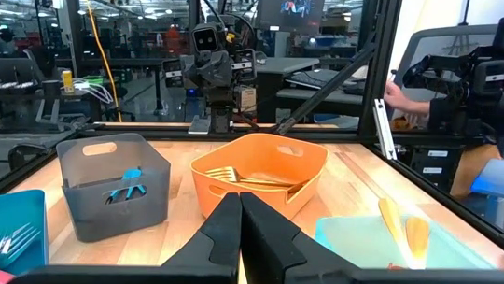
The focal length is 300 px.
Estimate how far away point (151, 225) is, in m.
0.42
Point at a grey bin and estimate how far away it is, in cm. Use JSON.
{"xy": [92, 171], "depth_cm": 54.4}
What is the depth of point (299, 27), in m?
1.21
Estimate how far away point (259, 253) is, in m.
0.08
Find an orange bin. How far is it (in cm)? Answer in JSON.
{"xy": [269, 157], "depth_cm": 54.3}
